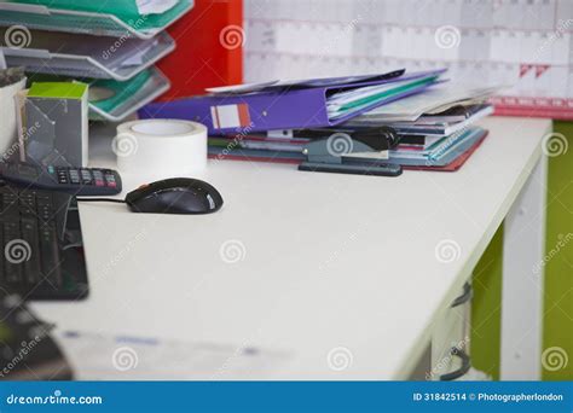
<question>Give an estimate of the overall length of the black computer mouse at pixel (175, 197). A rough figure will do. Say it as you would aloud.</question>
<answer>eleven centimetres</answer>
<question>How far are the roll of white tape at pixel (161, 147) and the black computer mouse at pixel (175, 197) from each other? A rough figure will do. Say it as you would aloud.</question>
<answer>twenty-one centimetres</answer>
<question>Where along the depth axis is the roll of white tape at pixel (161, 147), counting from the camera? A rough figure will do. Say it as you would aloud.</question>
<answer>one hundred ninety-two centimetres</answer>
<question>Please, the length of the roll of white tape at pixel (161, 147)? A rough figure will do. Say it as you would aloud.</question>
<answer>twelve centimetres</answer>
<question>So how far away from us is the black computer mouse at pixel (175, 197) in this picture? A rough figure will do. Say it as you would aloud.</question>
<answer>one hundred seventy-two centimetres</answer>
